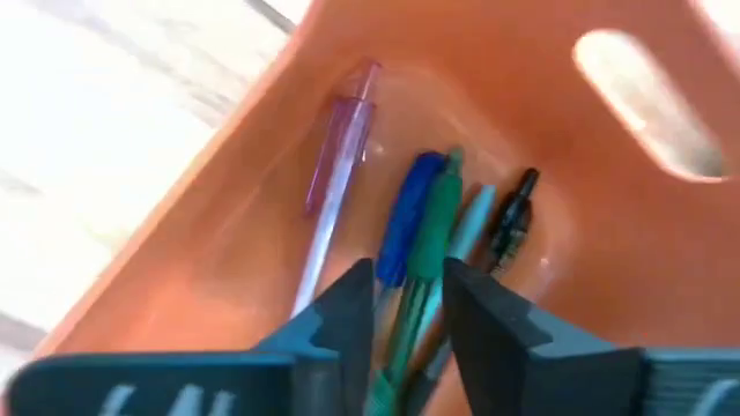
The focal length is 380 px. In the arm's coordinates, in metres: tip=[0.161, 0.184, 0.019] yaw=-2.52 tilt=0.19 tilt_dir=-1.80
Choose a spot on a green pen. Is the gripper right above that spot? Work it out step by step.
Green pen: at (439, 214)
Where the gripper would land: (395, 242)
Gap right in the image ≈ 0.015 m
Gap up in the image ≈ 0.010 m
Image right, in the arm's axes = (cos(yaw), sin(yaw)) = (cos(-2.52), sin(-2.52)) = (-0.813, -0.582)
Image up, in the arm's axes = (-sin(yaw), cos(yaw)) = (0.582, -0.813)
Move = gap right × image right + gap up × image up = 0.015 × (-0.813, -0.582) + 0.010 × (0.582, -0.813) = (-0.006, -0.017) m
Goal = tip + move = (0.161, 0.184) + (-0.006, -0.017) = (0.155, 0.167) m
Distance to move = √((-0.006)² + (-0.017)²) = 0.018 m
Lined up (within 0.02 m)? 0.018 < 0.02, so yes
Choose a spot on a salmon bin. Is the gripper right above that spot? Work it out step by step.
Salmon bin: at (231, 266)
Where the gripper would land: (395, 242)
Gap right in the image ≈ -0.059 m
Gap up in the image ≈ -0.008 m
Image right, in the arm's axes = (cos(yaw), sin(yaw)) = (cos(-2.52), sin(-2.52)) = (-0.813, -0.582)
Image up, in the arm's axes = (-sin(yaw), cos(yaw)) = (0.582, -0.813)
Move = gap right × image right + gap up × image up = -0.059 × (-0.813, -0.582) + (-0.008) × (0.582, -0.813) = (0.043, 0.041) m
Goal = tip + move = (0.161, 0.184) + (0.043, 0.041) = (0.204, 0.225) m
Distance to move = √(0.043² + 0.041²) = 0.059 m
Lined up (within 0.02 m)? 0.059 ≥ 0.02, so no
